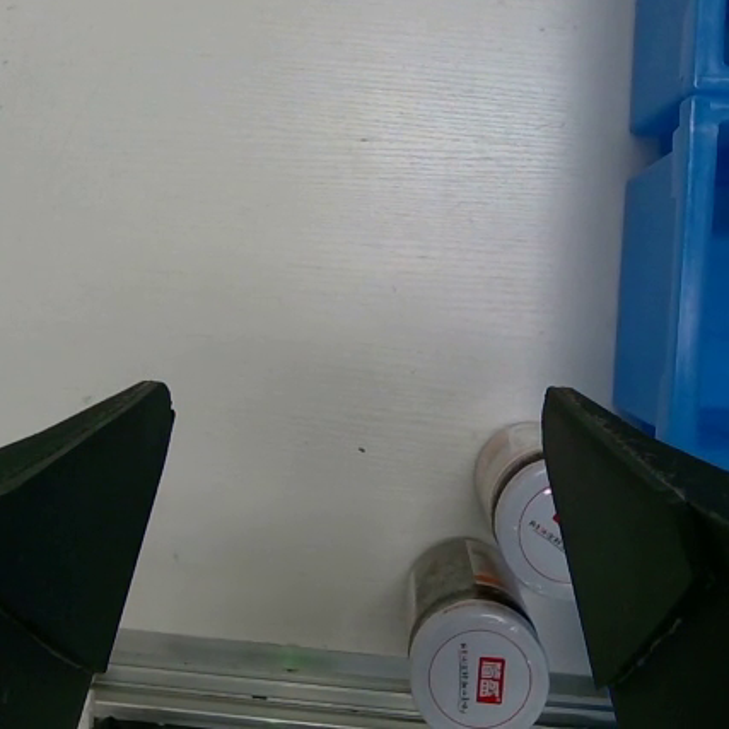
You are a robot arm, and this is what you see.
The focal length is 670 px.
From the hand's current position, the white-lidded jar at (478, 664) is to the right.
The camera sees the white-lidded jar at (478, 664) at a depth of 29 centimetres.
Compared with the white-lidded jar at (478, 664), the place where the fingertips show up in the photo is higher.
